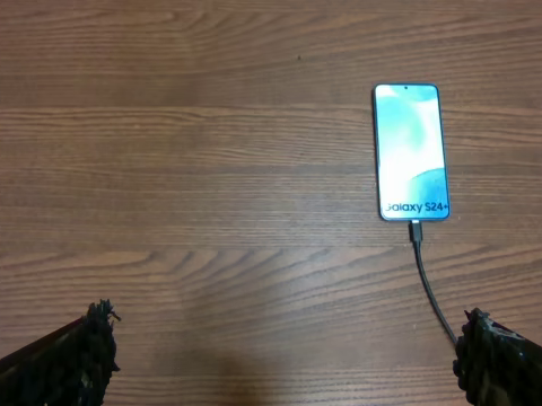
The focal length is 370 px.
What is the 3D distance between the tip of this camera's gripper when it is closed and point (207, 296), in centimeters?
29.6

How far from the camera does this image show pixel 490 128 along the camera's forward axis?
1.339 ft

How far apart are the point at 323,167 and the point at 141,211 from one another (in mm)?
200

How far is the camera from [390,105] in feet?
1.333

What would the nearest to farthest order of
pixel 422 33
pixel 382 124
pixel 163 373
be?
pixel 163 373
pixel 382 124
pixel 422 33

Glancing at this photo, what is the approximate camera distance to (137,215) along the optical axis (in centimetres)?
39.3

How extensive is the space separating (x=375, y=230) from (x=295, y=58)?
22.0 centimetres

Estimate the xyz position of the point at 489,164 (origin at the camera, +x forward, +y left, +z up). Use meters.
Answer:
(0.400, -0.247, 0.044)

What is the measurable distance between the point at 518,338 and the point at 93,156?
420 millimetres

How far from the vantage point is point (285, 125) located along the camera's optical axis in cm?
41.1

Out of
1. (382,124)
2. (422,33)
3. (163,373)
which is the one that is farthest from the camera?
(422,33)

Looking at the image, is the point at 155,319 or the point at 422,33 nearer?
the point at 155,319

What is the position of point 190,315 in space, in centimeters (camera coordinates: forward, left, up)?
(37.3, 8.1, -11.3)

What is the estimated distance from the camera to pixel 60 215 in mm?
394

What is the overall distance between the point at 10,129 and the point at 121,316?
0.788 ft

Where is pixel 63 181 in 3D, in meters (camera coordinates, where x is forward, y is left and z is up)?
(0.402, 0.220, 0.024)

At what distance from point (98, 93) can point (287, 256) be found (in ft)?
0.917

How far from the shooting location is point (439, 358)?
361 mm

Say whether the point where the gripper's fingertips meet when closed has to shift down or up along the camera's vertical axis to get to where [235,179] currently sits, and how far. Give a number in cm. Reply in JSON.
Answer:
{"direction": "up", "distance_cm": 5.9}

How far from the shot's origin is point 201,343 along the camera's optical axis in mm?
367

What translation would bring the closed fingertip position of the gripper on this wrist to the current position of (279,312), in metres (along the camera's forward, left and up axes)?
(0.277, -0.005, -0.078)

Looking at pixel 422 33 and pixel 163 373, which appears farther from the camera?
pixel 422 33

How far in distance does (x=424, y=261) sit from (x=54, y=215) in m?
0.391

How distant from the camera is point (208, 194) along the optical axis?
39.7 centimetres

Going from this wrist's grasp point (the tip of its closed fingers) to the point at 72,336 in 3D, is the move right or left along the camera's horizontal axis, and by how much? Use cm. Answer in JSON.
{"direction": "left", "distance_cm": 4.8}

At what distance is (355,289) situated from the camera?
375 millimetres
